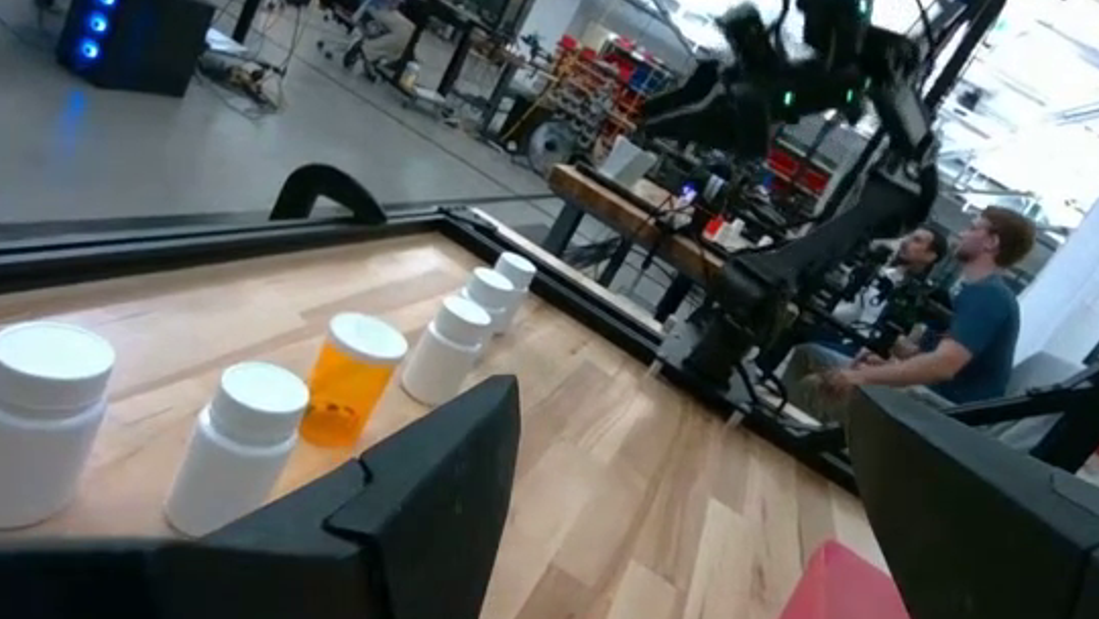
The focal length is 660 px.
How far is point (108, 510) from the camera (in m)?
0.27
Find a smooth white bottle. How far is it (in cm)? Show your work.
Pixel: (446, 353)
Endpoints: (419, 399), (473, 303)
Span in the image = sqrt((473 - 419)**2 + (399 - 303)**2) = 110 px
Physical span ~ 7.7 cm
Distance from the camera = focal length * physical span / span in the image = 660 * 7.7 / 110 = 46.2 cm
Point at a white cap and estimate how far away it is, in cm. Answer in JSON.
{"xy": [47, 365], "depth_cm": 23.1}
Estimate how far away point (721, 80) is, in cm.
63.4
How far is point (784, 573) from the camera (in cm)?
51.6
